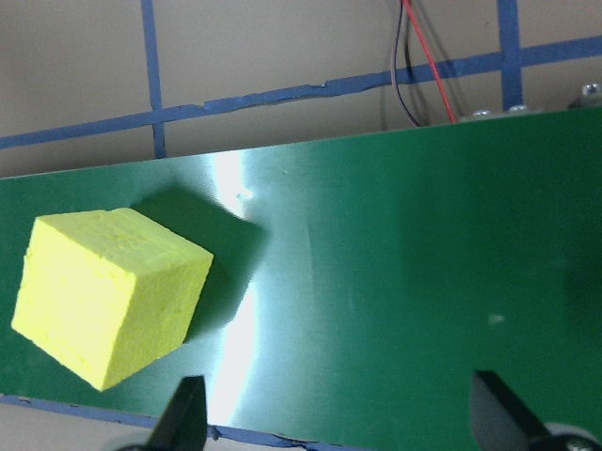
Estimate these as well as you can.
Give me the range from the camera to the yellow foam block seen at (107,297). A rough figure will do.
Approximately 0.19 m.
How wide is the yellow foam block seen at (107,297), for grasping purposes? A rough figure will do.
Approximately 0.08 m.
